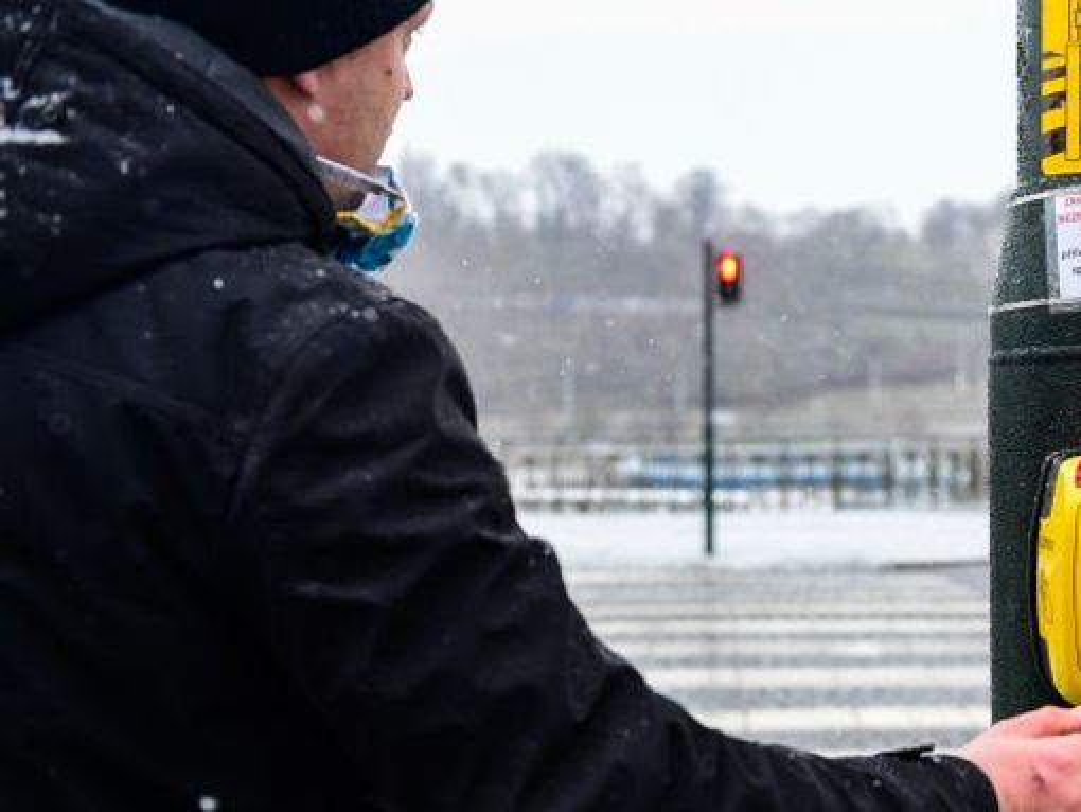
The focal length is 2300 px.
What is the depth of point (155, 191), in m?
1.575
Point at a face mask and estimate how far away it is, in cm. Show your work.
Pixel: (371, 217)
Endpoints: (357, 170), (384, 268)
Size in pixels = √((384 − 357)² + (268 − 170)²) = 102 px
True size ≈ 7.6 cm
Depth = focal length × true size ÷ size in pixels = 2300 × 7.6 ÷ 102 = 171.4 cm
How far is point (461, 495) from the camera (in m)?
1.573
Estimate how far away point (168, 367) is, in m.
1.566
